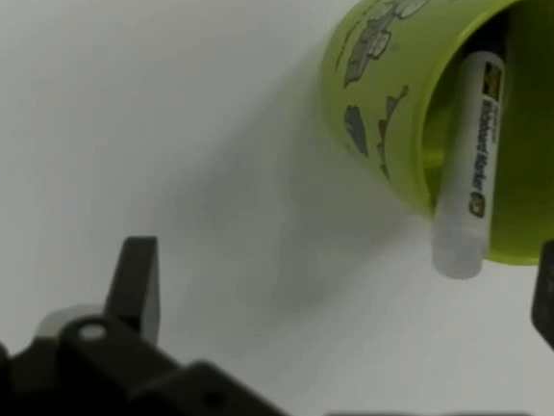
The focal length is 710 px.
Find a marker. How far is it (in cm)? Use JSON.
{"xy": [474, 151], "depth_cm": 21.3}
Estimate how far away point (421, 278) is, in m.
0.332
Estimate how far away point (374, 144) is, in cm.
23.3
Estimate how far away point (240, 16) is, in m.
0.284
